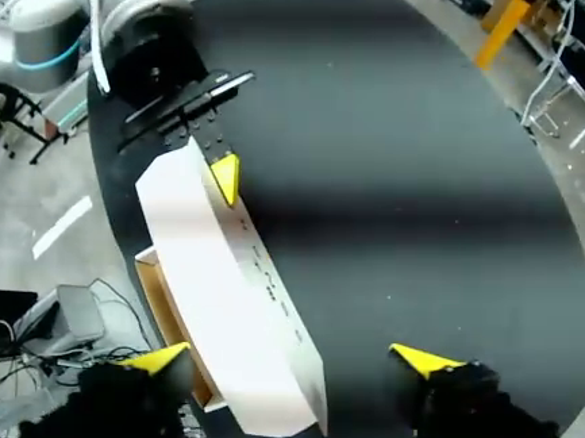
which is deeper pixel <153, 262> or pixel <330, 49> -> Pixel <330, 49>
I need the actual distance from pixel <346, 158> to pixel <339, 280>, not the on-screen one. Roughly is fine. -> Roughly 0.16 m
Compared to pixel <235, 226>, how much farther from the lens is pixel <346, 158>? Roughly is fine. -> Roughly 0.16 m
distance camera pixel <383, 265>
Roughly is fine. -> Roughly 0.33 m
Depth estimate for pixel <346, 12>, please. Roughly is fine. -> Roughly 0.45 m
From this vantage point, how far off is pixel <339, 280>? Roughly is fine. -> Roughly 0.33 m
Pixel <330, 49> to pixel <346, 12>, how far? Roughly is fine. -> Roughly 0.13 m
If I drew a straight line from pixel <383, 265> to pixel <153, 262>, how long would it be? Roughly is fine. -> Roughly 0.29 m
